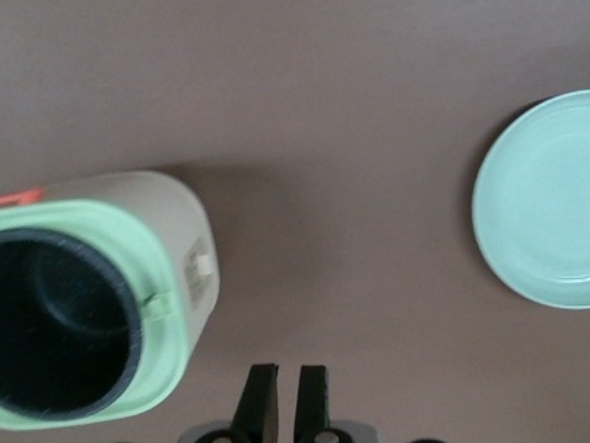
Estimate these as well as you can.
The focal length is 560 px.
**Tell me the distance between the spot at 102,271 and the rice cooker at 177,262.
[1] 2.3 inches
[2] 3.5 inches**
1

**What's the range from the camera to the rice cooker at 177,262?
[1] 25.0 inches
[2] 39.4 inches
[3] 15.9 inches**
3

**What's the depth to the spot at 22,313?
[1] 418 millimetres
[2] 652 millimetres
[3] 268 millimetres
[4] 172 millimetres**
1

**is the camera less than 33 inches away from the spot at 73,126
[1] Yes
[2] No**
1

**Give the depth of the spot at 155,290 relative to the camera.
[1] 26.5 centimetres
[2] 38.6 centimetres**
2

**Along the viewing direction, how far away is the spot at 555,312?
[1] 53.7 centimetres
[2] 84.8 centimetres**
1

